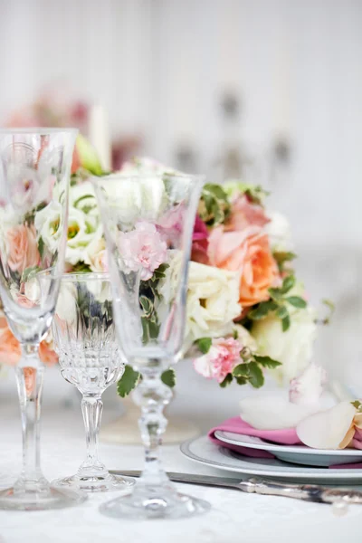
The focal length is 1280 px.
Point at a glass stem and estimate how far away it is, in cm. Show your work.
Pixel: (30, 417)
Edges: (30, 345), (32, 490)
Span in pixels = √((32 − 30)² + (490 − 345)²) = 145 px
True span ≈ 9.5 cm
Distance = focal length × true span / span in pixels = 1280 × 9.5 / 145 = 83.9 cm
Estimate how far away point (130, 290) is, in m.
0.82
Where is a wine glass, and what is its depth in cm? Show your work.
Pixel: (150, 312)
Edges: (147, 176), (156, 516)
Span in pixels = √((156 − 147)² + (516 − 176)²) = 340 px
True span ≈ 21.6 cm
Distance = focal length × true span / span in pixels = 1280 × 21.6 / 340 = 81.3 cm
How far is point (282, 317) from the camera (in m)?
1.16
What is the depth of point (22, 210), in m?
0.84
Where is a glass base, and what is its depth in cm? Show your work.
Pixel: (154, 504)
Edges: (100, 506), (209, 504)
Span in pixels = √((209 − 100)² + (506 − 504)²) = 109 px
True span ≈ 6.8 cm
Distance = focal length × true span / span in pixels = 1280 × 6.8 / 109 = 79.9 cm
